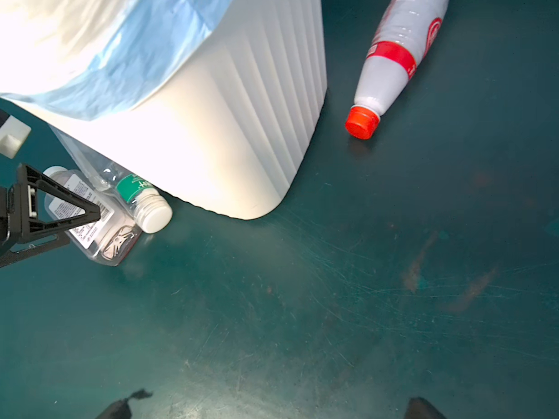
Input: Which horizontal direction in the frame leads the red cap at <361, 122> to the ribbed cream bin at <216, 137>?
Output: left
Input: To get to the white bottle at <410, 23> in this view, which way must the ribbed cream bin at <216, 137> slide, left or right?
Output: right
Input: Which way, up or down in the image, would the white bottle have to slide to end up at the red cap at <361, 122>?
Output: down
Input: which direction in depth does the white bottle travel to get to the ribbed cream bin at <216, 137>: farther from the camera or closer to it?
Output: closer
